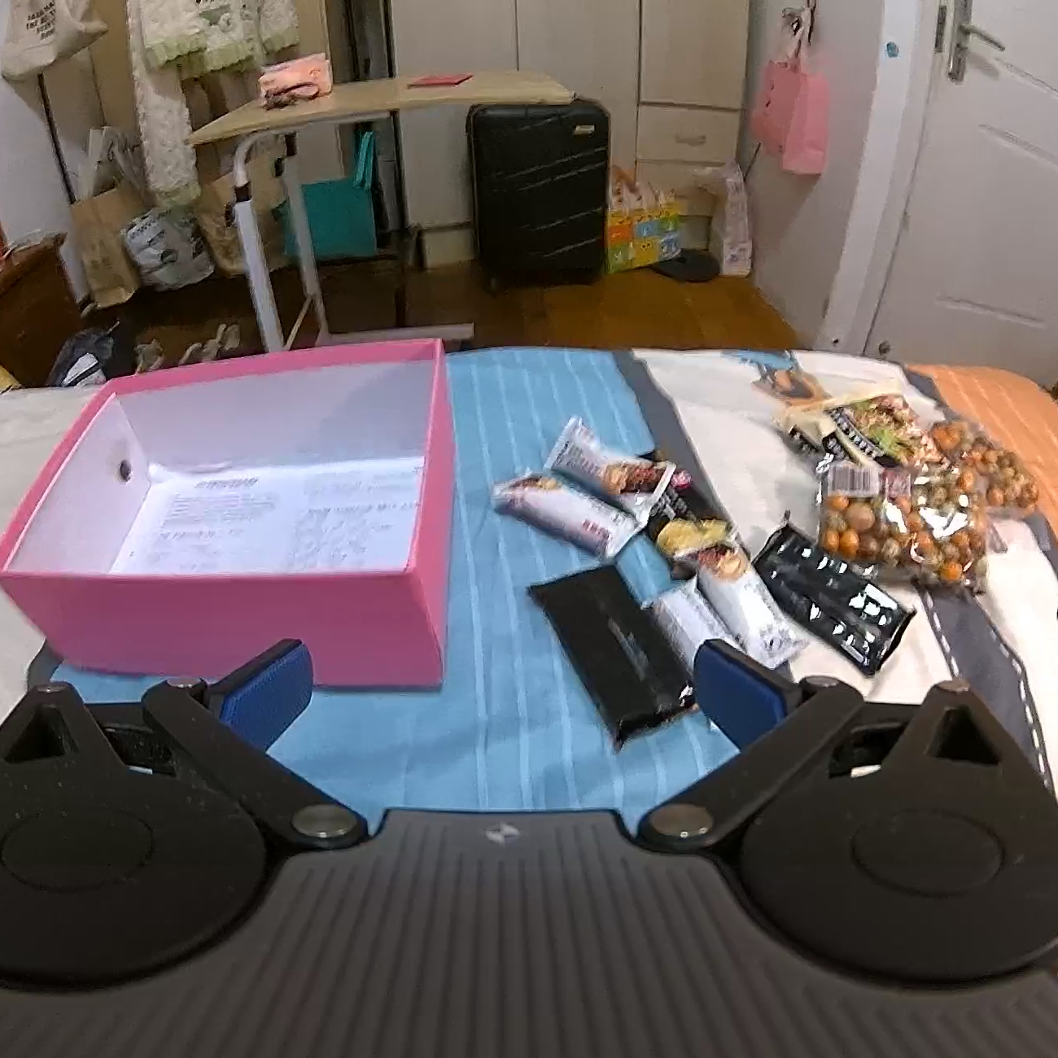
Question: What's the depth to the black packet?
Answer: ~353 mm

Question: I need the width of the black packet.
Answer: ~59 mm

Question: which is deeper the bed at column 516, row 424 or the pink box
Answer: the bed

